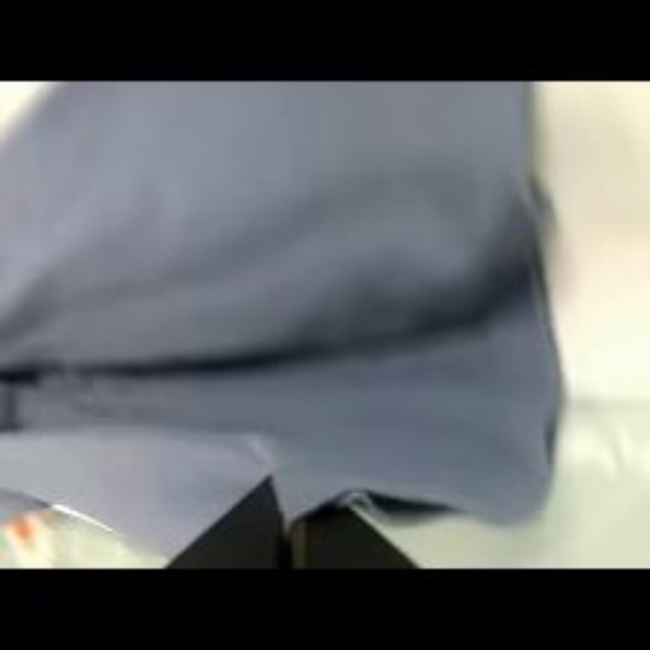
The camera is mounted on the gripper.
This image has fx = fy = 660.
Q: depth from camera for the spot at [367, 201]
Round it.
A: approx. 10 inches
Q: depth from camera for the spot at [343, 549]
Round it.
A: approx. 5 inches
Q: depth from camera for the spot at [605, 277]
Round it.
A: approx. 8 inches
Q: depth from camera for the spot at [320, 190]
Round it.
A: approx. 10 inches
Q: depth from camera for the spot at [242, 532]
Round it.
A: approx. 6 inches
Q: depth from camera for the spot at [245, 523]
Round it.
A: approx. 6 inches
